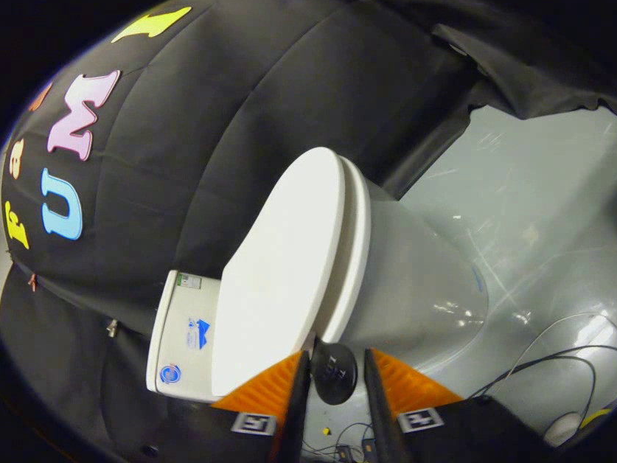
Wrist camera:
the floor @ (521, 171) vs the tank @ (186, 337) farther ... The floor
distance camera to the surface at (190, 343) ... 16.5 in
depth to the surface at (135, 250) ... 28.4 in
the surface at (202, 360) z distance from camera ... 15.7 in
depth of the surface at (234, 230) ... 31.8 in
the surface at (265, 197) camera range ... 30.1 in
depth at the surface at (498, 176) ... 23.3 in
